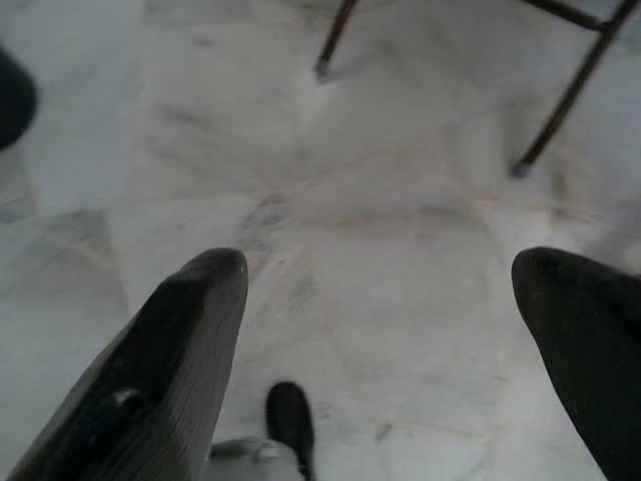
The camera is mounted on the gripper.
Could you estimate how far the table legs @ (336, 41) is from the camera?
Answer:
~78.7 cm
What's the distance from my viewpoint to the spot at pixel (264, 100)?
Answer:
~80.9 cm
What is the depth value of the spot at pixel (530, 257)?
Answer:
~9.3 cm
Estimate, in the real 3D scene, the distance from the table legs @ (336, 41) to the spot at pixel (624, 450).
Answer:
~83.3 cm
